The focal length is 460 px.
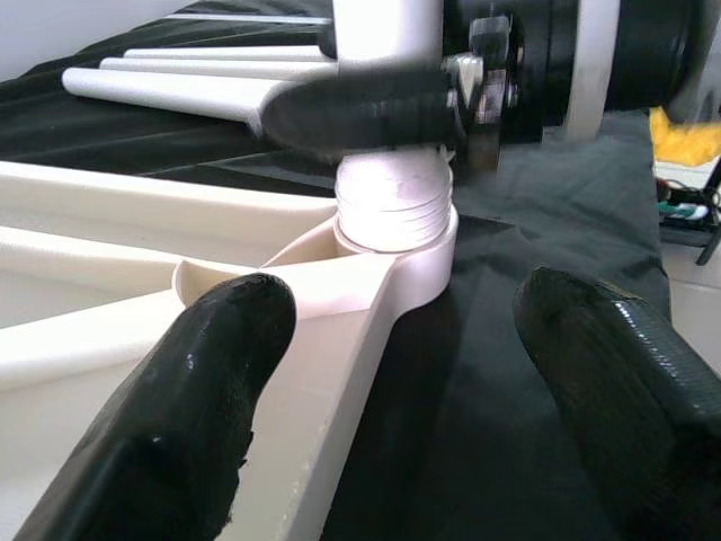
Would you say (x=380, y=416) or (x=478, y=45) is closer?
(x=478, y=45)

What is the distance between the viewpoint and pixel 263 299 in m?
0.086

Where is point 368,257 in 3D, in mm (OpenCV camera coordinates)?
(3, -6, 227)

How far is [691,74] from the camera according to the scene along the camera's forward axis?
5.17 inches

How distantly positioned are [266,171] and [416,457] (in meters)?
0.256

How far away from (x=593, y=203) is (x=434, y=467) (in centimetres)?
23.1

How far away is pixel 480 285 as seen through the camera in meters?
0.284

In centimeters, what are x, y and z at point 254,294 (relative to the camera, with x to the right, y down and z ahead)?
(-2.0, 0.5, 8.5)

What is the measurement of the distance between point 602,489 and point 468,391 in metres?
0.165

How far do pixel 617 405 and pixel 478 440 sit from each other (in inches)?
6.24

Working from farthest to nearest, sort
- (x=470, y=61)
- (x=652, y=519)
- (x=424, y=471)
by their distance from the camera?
(x=424, y=471) → (x=470, y=61) → (x=652, y=519)

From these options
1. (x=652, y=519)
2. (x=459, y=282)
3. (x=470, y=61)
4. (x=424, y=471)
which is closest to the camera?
(x=652, y=519)

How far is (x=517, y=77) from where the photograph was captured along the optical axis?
0.139m

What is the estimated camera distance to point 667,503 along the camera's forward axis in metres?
0.061

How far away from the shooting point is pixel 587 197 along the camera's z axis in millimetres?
337

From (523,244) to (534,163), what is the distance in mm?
101

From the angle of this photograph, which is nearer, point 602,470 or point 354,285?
point 602,470

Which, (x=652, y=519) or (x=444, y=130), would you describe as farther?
(x=444, y=130)

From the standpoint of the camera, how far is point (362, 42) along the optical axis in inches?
6.37

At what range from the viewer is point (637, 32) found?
0.419ft

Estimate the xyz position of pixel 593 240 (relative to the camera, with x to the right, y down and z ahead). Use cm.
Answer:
(15.3, -2.0, 30.4)

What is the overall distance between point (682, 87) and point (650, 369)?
11.2cm

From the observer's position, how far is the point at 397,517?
0.192 m
